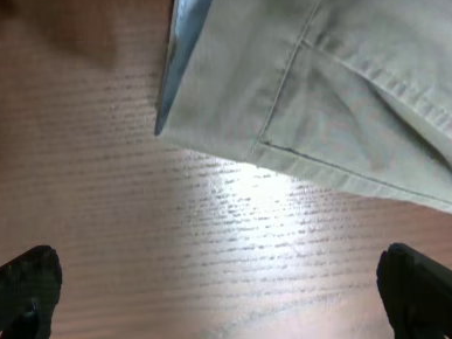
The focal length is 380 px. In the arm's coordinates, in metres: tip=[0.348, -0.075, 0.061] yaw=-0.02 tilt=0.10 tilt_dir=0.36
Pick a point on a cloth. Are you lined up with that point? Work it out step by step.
Cloth: pixel (388, 76)
Going straight down, the gripper lands at: (203, 139)
Offset right in the picture ≈ 0.074 m
Offset up in the picture ≈ 0.027 m
Picture right, in the arm's axes = (cos(yaw), sin(yaw)) = (cos(-0.02), sin(-0.02)) = (1.000, -0.020)
Picture up, in the arm's axes = (-sin(yaw), cos(yaw)) = (0.020, 1.000)
Move = offset right × picture right + offset up × picture up = 0.074 × (1.000, -0.020) + 0.027 × (0.020, 1.000) = (0.075, 0.026) m
Target = tip + move = (0.348, -0.075) + (0.075, 0.026) = (0.423, -0.049) m
Distance to move = √(0.075² + 0.026²) = 0.079 m
Lined up (within 0.02 m)? 0.079 ≥ 0.02, so no
